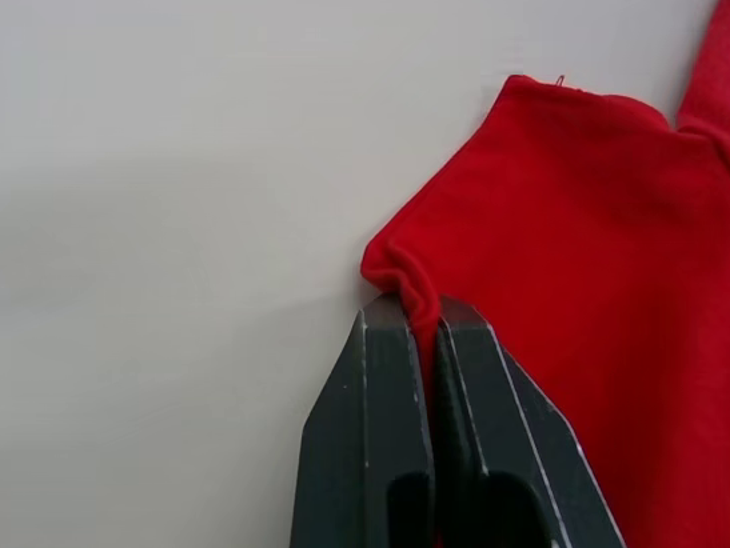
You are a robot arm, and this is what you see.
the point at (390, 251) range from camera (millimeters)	104
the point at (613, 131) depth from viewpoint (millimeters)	122
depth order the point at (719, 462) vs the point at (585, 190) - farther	point at (585, 190)
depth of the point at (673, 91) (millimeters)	153
